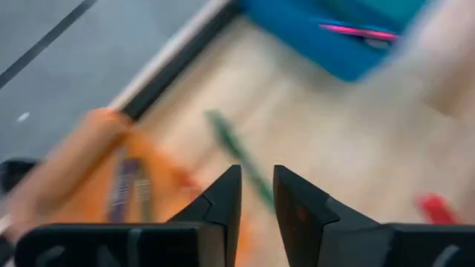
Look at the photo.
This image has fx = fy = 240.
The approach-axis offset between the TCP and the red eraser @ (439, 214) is 10 centimeters.
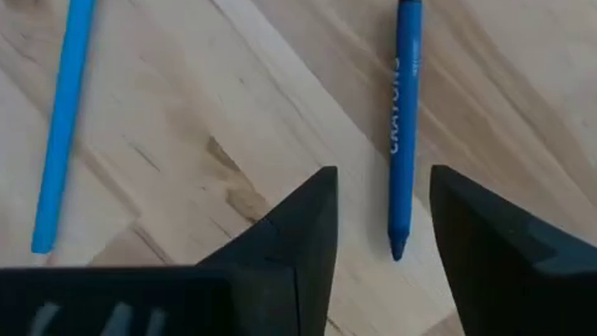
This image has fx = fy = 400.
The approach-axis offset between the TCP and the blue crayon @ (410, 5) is 3 centimeters.
